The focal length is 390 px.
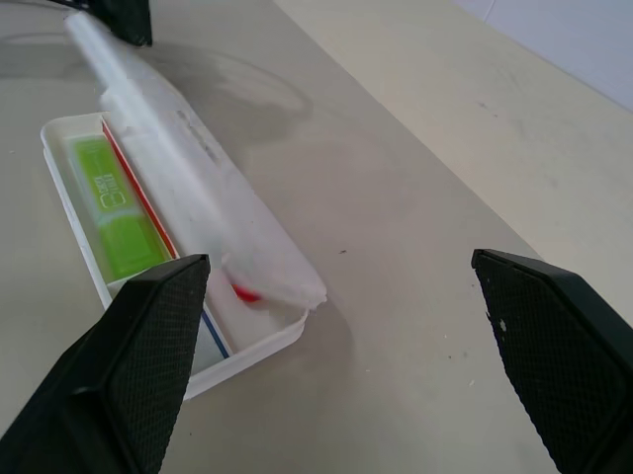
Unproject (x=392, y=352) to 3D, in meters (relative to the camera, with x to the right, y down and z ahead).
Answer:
(0.044, 0.063, 0.209)

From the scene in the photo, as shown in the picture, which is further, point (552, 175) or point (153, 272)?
point (552, 175)

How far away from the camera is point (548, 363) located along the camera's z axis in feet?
0.23

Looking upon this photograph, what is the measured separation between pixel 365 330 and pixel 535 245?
0.557 feet

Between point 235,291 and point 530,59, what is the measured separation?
56.8cm

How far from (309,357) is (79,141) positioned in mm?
200

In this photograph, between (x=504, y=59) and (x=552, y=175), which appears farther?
(x=504, y=59)

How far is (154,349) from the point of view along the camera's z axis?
0.07 m

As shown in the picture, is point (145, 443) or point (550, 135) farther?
point (550, 135)

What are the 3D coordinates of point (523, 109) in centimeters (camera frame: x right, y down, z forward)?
(24.8, -14.8, 44.8)

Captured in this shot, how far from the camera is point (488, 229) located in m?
0.29

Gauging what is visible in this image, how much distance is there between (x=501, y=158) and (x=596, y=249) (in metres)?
0.12

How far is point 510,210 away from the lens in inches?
12.54

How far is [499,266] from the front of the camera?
9.0 centimetres

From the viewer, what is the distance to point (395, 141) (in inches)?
13.67

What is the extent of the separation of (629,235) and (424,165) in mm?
186

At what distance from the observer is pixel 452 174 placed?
13.19 inches

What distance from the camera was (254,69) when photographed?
14.52 inches

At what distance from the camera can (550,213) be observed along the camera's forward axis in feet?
1.08

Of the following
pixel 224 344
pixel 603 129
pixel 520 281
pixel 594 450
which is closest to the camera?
pixel 594 450

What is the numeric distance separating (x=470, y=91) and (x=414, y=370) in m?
0.37

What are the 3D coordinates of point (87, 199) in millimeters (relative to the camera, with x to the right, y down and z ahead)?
(-132, -21, 228)

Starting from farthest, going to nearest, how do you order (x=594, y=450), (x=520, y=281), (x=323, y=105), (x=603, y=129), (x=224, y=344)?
1. (x=603, y=129)
2. (x=323, y=105)
3. (x=224, y=344)
4. (x=520, y=281)
5. (x=594, y=450)
